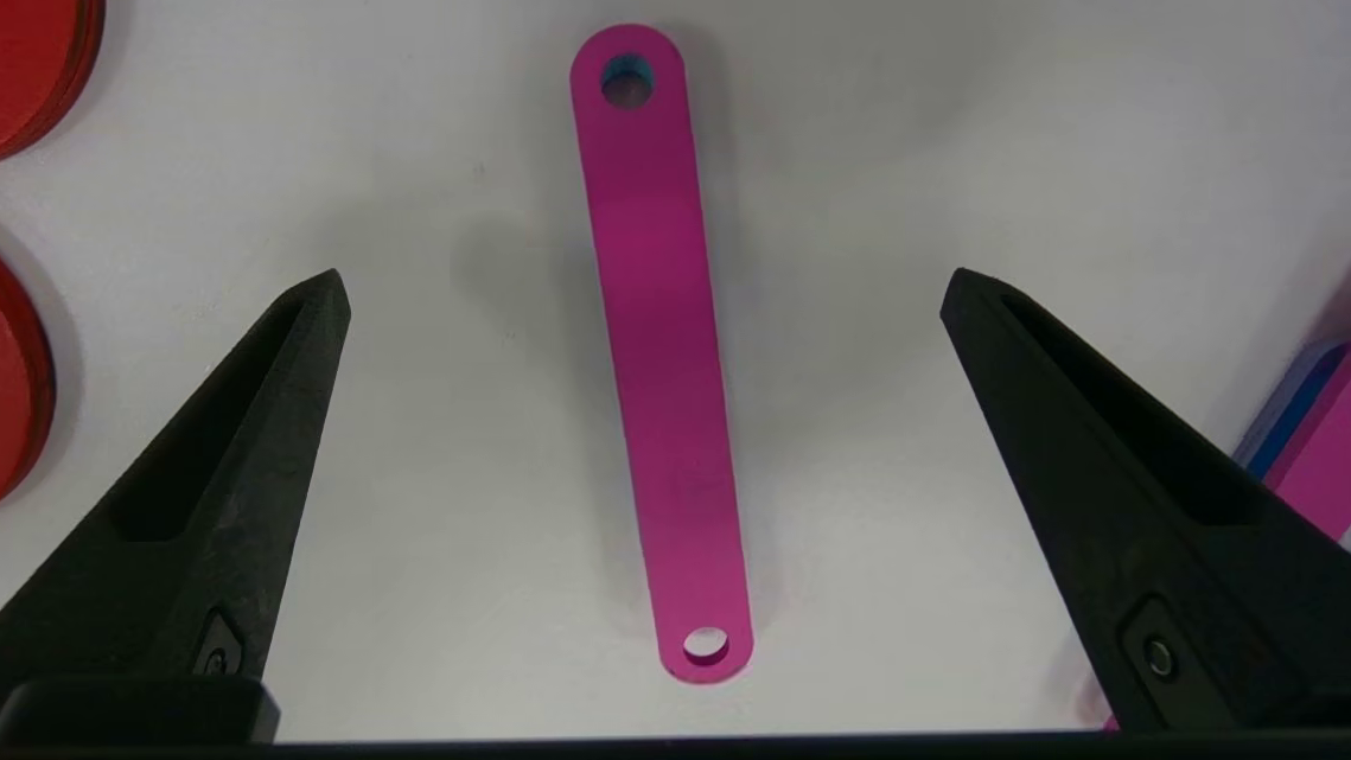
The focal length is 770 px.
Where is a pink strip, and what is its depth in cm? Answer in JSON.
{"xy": [635, 139], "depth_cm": 13.5}
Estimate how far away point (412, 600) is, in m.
0.166
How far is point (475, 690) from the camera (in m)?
0.172
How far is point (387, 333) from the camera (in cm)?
15.2
